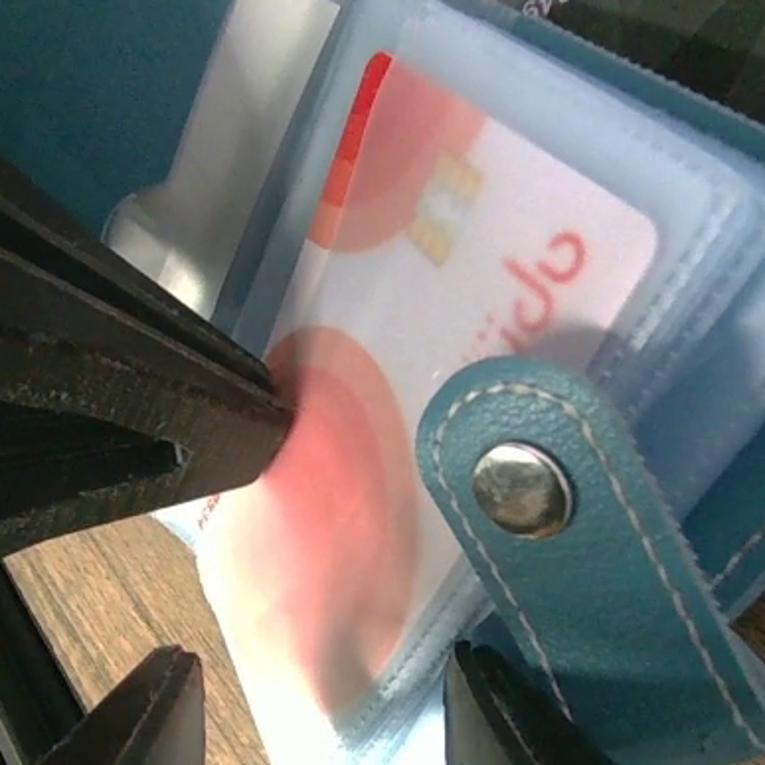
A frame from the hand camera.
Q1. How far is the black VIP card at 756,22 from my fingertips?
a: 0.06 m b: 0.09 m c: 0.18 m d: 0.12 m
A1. b

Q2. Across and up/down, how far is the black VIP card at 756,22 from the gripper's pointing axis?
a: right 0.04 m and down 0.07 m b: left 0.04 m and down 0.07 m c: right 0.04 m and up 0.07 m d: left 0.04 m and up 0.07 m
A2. c

